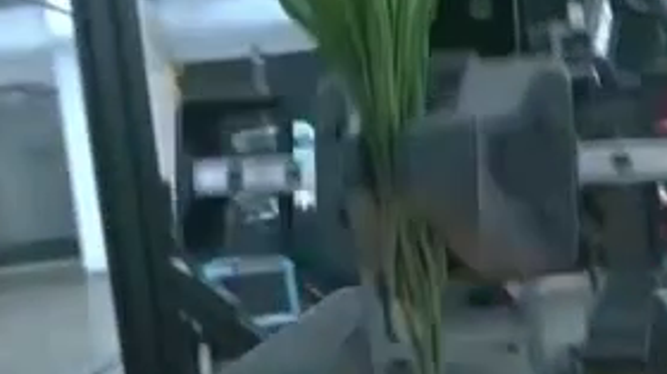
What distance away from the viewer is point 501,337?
2765 millimetres

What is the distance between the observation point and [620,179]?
0.221m

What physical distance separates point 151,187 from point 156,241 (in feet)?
0.124

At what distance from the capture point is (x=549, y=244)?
0.194 meters

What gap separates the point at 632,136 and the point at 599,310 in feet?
1.100

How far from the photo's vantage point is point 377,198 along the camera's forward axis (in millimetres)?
167

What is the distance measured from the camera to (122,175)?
0.545 m

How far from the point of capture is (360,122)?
0.540ft

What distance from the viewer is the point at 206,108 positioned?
0.873 feet

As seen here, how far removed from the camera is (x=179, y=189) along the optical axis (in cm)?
26.7

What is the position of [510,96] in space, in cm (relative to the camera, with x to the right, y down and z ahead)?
(4.7, -2.4, 19.8)

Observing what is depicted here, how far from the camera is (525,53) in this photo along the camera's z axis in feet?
0.801

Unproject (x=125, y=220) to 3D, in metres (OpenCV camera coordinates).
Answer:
(-0.139, 0.023, 0.545)

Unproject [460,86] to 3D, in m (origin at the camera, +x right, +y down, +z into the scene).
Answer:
(0.034, -0.027, 0.202)

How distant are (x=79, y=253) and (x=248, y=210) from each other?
4.939 metres

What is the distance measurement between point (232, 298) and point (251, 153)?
31.6 cm
